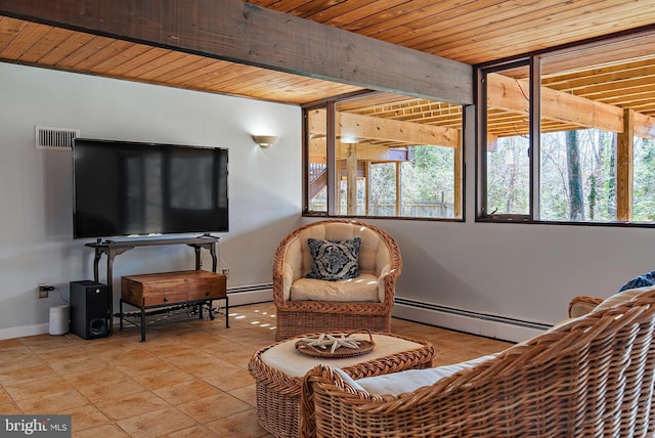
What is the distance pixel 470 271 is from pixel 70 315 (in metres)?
3.41

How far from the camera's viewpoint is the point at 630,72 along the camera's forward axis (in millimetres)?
3543

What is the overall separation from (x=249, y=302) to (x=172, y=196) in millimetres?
1548

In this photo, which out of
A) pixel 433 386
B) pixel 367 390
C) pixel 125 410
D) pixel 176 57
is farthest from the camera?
pixel 176 57

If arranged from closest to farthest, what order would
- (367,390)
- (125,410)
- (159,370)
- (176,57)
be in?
(367,390) → (125,410) → (159,370) → (176,57)

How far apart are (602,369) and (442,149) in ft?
12.4

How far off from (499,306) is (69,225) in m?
3.68

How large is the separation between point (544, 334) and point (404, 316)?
3.99 m

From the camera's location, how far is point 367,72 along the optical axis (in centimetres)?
347

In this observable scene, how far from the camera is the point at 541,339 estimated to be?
99 centimetres

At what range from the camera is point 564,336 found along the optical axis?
0.97m

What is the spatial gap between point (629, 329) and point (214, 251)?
4.29m

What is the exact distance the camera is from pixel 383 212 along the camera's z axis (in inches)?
204

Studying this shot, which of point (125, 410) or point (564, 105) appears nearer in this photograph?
point (125, 410)

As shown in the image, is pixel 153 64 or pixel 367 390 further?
pixel 153 64

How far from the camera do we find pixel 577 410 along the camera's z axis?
1.02 meters

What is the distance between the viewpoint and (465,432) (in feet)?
3.54

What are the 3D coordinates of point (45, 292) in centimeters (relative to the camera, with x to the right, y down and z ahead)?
(-238, 62, 438)

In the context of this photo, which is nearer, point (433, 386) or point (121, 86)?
point (433, 386)

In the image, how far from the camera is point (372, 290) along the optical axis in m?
3.95

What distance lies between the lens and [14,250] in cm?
425

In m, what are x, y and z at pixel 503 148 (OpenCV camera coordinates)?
(1.43, -0.57, 4.24)

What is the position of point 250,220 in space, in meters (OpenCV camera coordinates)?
(-0.85, 0.02, 5.70)
